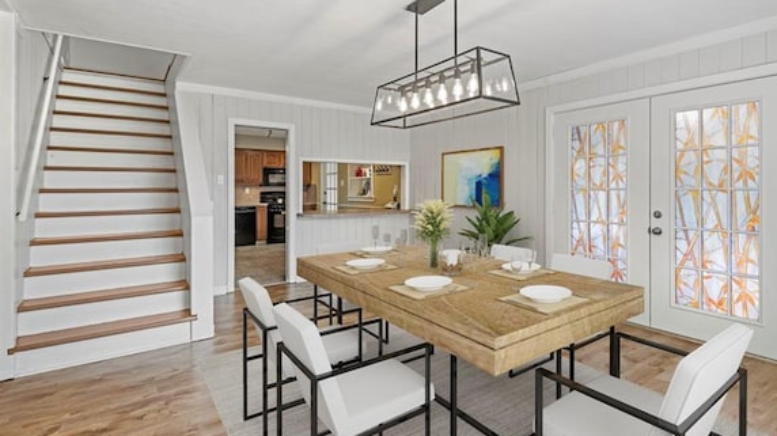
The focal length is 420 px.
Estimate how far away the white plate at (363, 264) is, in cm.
265.8
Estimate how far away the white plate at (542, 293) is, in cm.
192.2
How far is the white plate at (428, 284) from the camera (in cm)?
212.6
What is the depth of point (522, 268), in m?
2.44
